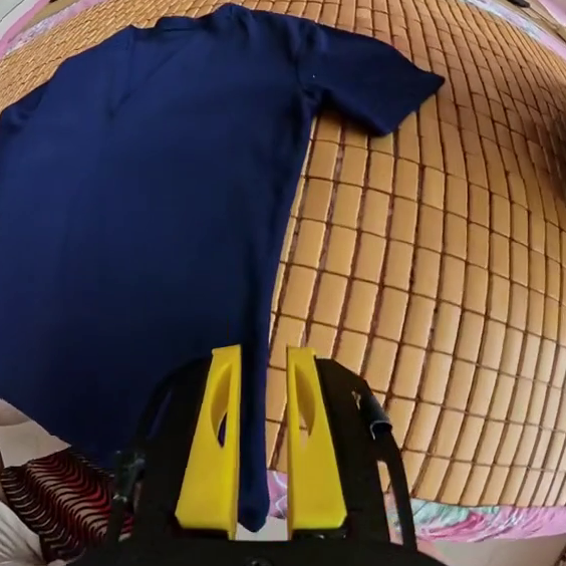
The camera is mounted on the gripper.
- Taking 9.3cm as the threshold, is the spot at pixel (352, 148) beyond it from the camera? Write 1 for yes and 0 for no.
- 1
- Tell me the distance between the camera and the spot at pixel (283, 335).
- 17.8cm
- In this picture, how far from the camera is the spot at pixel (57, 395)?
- 17.6cm
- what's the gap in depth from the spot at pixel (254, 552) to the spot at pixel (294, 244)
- 15.7cm
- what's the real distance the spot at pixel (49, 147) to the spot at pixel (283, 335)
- 32.6cm
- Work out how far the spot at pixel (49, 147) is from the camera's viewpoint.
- 23.4cm
